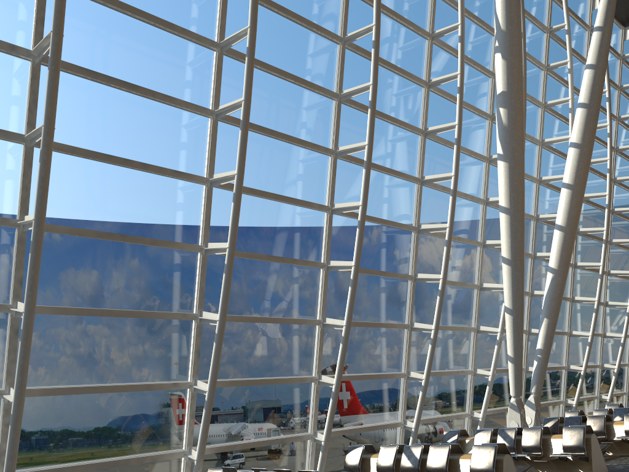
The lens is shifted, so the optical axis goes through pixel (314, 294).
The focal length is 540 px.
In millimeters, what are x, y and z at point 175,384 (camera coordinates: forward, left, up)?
(8632, 2208, -1427)

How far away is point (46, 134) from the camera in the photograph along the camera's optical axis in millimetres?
6413

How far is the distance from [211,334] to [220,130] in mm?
3423

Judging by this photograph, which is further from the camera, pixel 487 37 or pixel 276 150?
pixel 487 37

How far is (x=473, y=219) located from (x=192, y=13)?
8.48 m

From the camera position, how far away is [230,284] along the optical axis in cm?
827

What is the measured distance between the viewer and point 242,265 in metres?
9.45

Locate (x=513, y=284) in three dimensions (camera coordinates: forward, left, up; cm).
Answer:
(1217, -446, 24)

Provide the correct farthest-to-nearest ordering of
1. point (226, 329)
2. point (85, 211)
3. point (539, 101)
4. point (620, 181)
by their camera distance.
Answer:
point (620, 181) → point (539, 101) → point (226, 329) → point (85, 211)

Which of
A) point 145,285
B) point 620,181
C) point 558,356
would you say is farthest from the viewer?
point 620,181

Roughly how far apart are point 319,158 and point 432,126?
3.73 m

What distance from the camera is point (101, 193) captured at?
7844 millimetres

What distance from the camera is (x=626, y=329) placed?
741 inches

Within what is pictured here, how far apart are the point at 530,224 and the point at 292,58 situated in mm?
9243

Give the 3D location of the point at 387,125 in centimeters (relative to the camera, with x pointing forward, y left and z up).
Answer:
(1173, -158, 367)

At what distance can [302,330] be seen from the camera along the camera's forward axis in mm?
10397

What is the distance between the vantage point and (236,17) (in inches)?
362

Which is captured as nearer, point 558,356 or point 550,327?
point 550,327

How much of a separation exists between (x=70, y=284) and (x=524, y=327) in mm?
12709

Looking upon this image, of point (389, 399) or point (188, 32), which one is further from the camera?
point (389, 399)

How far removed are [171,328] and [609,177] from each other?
48.8 ft

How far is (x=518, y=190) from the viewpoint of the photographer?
11.8m

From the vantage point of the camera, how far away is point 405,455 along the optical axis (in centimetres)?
904
